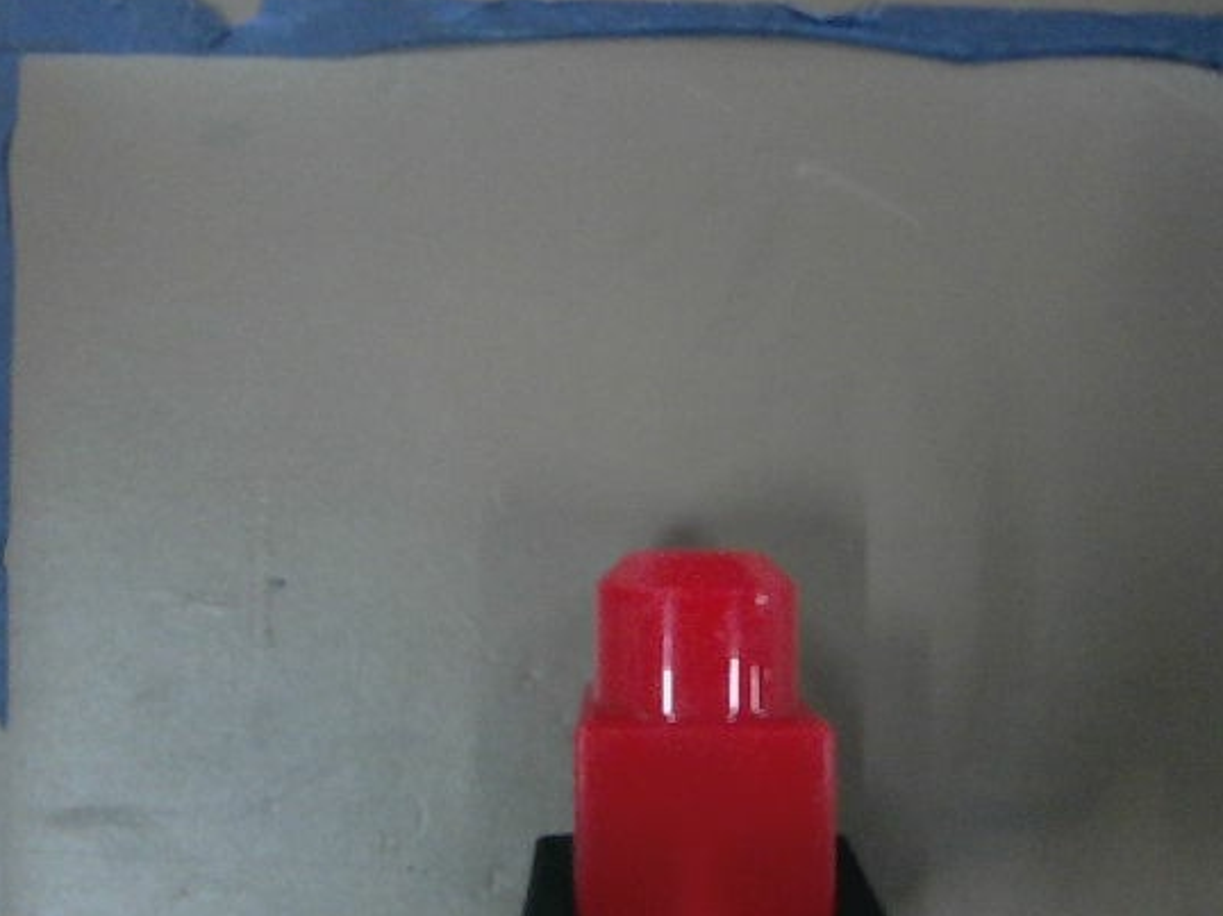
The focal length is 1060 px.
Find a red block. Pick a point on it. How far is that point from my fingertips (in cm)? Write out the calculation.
Where the fingertips would meet: at (691, 901), depth ≈ 16.0 cm
Red block: at (703, 760), depth ≈ 12.8 cm
Forward = object depth − fingertip depth = 12.8 − 16.0 = -3.2 cm
Right of the fingertips ≈ -0.1 cm
Down from the fingertips ≈ -2.9 cm
Distance = √(forward² + right² + down²) = √((-3.2)² + (-0.1)² + (-2.9)²) = 4.3 cm
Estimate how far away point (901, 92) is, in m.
0.152
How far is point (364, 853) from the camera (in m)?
0.162
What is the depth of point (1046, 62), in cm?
15.1
